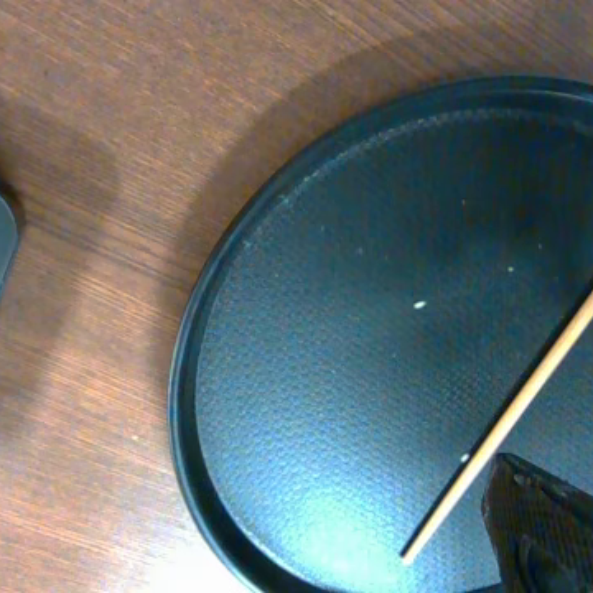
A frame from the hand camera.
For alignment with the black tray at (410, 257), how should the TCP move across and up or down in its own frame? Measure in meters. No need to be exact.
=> 0.10 meters to the right, 0.04 meters down.
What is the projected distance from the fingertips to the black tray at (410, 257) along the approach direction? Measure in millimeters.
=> 219 millimeters.
